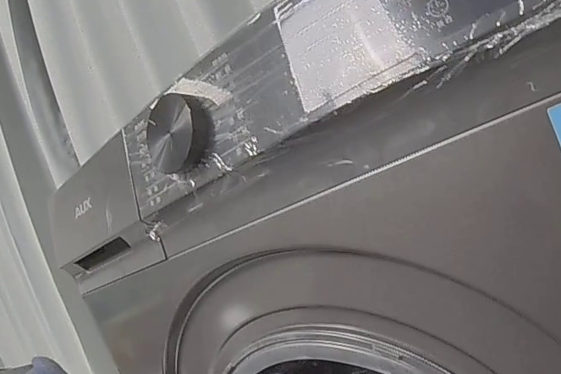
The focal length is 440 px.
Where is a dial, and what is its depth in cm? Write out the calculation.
Pixel: (177, 124)
Opposite edges: (168, 173), (186, 95)
Span in the image = sqrt((186 - 168)^2 + (173 - 95)^2) = 80 px
Real span ≈ 5.7 cm
Distance = focal length * real span / span in the image = 440 * 5.7 / 80 = 31.4 cm
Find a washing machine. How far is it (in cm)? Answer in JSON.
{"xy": [431, 210], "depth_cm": 23.8}
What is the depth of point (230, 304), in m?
0.360
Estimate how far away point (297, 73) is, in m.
0.254
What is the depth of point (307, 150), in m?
0.263
